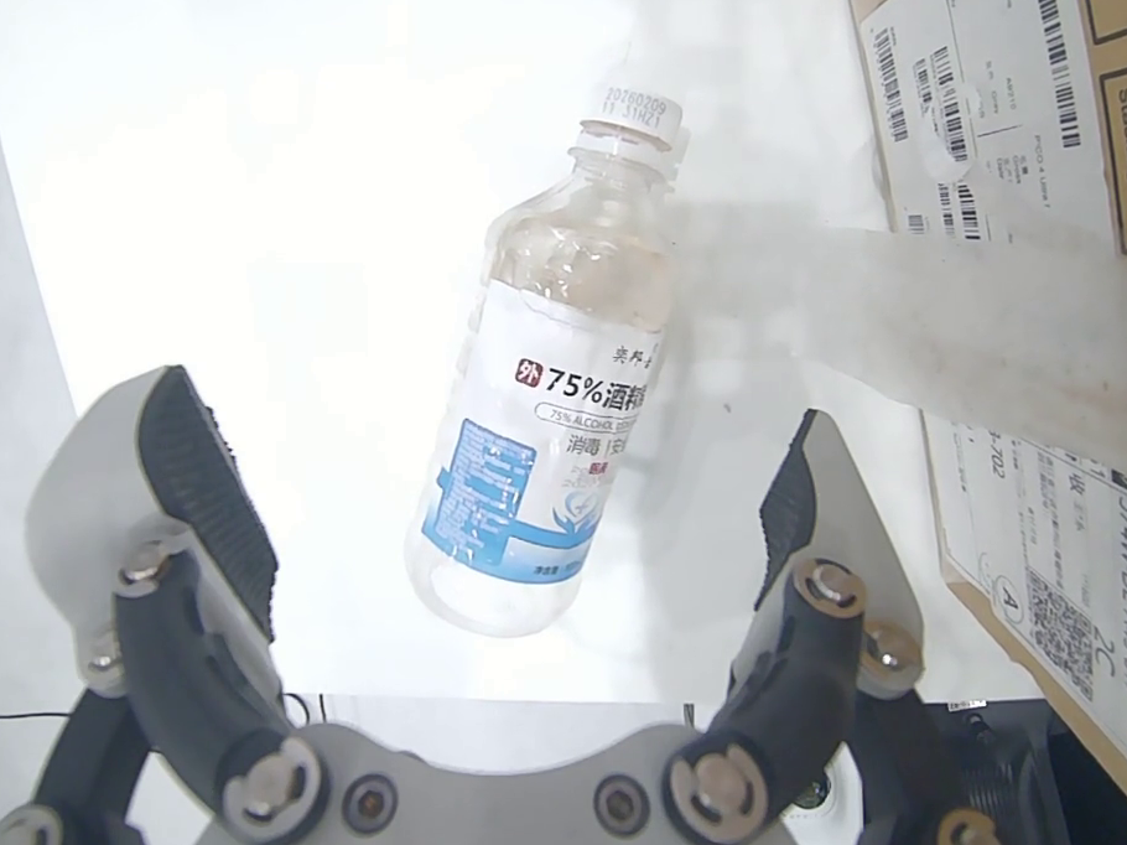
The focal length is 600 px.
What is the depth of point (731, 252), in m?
0.214
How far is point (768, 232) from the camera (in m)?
0.210
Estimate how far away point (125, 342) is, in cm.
26.6
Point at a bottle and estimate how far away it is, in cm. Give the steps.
Position in the image: (559, 356)
Endpoints: (484, 633), (629, 90)
Apparent size = sqrt((629 - 484)^2 + (633 - 90)^2) = 562 px
Real size: about 17.2 cm
Depth = focal length * real size / apparent size = 600 * 17.2 / 562 = 18.4 cm
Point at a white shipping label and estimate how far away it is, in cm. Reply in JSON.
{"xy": [977, 66], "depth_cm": 13.0}
